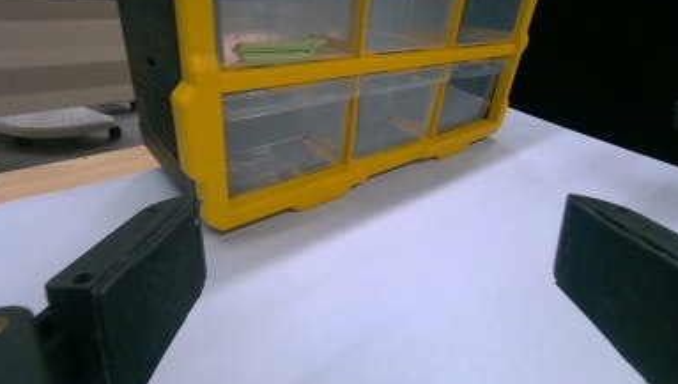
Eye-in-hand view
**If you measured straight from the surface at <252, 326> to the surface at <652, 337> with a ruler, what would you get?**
About 194 millimeters, straight-line.

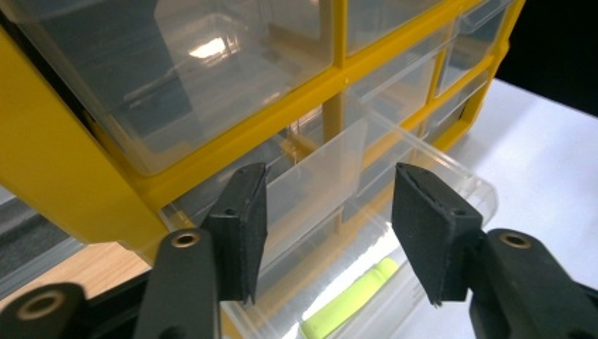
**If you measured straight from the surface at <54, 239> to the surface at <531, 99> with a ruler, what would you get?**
About 1461 millimeters, straight-line.

